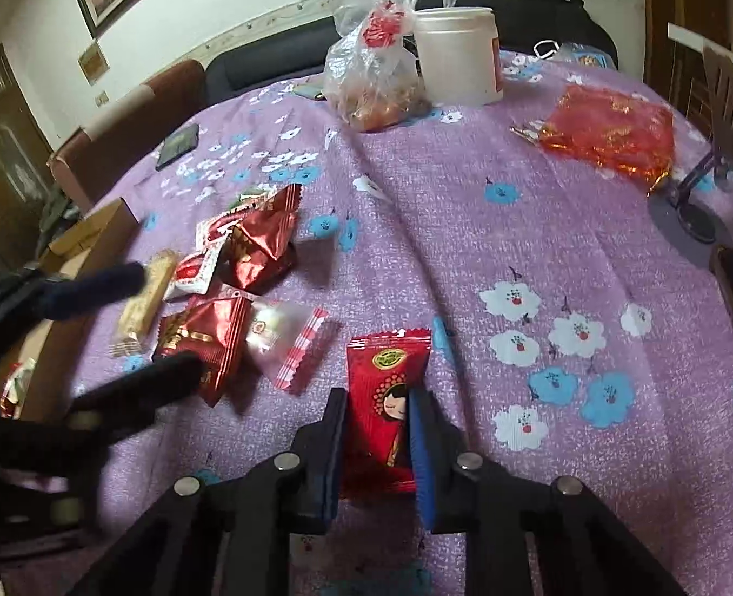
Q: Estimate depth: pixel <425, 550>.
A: 9.0 cm
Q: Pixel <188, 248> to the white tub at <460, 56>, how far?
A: 29.6 cm
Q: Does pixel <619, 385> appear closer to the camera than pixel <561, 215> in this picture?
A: Yes
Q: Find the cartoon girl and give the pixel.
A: <388, 401>
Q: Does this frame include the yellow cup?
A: No
